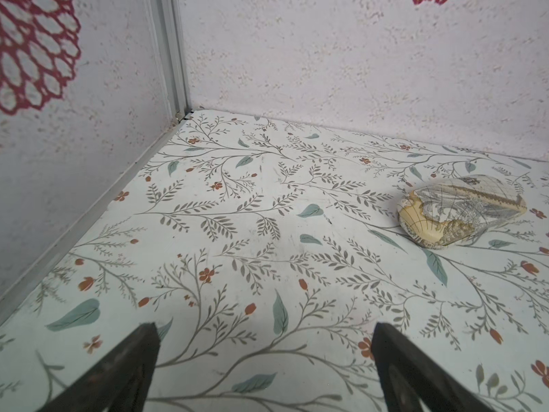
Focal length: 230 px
Question: What depth does the camera see point [92, 297] at? Give it in inches.
Answer: Depth: 6.9 inches.

Question: how far past point [171, 254] is point [322, 207], depth-wise
Give it in inches.
Answer: Depth difference is 2.5 inches.

Question: Estimate depth: point [178, 247]. Give it in inches.
Answer: Somewhere near 8.5 inches.

Question: Estimate depth: point [334, 358]. Give it in inches.
Answer: About 6.6 inches from the camera.

Question: Estimate the true distance between point [171, 254] and point [92, 297]. Give it in inches.
Answer: Approximately 2.5 inches.

Question: What's the distance to point [411, 215] from the camera position? Give it in inches.
Answer: Point [411, 215] sits about 9.3 inches away.

Question: how far away is point [498, 397] from the camera in this shot
Give it in inches.
Answer: Around 6.4 inches.

Question: Give the 3D distance separating point [322, 207] and point [334, 358]. Give it in inches.
Answer: Around 5.7 inches.

